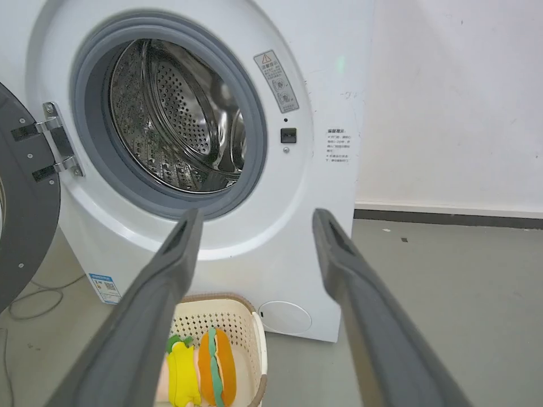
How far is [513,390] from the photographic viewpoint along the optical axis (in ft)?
1.751

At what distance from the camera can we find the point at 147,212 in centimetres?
53.3

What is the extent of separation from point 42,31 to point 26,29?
0.071 feet

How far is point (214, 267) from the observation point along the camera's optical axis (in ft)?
1.793

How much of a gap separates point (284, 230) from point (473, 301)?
22.65 inches

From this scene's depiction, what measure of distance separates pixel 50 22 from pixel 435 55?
0.841 meters

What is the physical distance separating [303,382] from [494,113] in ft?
2.768

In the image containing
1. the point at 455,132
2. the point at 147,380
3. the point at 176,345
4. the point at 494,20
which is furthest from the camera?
the point at 455,132

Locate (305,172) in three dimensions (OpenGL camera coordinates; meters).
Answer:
(0.049, 0.047, -0.419)

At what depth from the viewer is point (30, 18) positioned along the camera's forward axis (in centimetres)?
36.1

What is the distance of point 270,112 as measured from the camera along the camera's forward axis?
0.388m

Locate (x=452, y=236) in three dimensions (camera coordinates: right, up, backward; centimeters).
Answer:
(58.3, -10.7, -92.7)

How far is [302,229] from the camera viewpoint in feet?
1.507

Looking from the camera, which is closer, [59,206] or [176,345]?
[59,206]

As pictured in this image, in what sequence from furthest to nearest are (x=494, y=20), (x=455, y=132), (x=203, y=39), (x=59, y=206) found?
(x=455, y=132) → (x=494, y=20) → (x=59, y=206) → (x=203, y=39)

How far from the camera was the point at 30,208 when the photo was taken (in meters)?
0.434

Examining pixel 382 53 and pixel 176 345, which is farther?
pixel 382 53

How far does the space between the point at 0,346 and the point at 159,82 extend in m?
0.823

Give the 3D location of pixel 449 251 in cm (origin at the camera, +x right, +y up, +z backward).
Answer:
(53.8, -14.6, -86.9)

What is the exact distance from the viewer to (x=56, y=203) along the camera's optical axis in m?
0.475

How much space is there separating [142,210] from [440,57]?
822 millimetres

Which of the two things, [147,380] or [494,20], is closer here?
[147,380]

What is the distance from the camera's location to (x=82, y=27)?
0.370 meters
